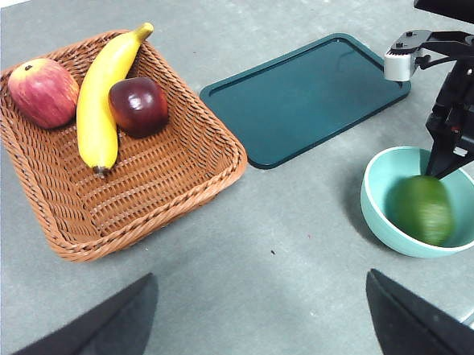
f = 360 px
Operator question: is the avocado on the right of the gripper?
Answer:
yes
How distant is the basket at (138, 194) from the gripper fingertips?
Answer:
12.3 inches
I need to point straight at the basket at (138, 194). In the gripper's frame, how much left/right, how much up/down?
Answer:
left: 5.4 inches, down: 2.8 inches
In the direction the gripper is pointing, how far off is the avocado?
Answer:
8.6 inches
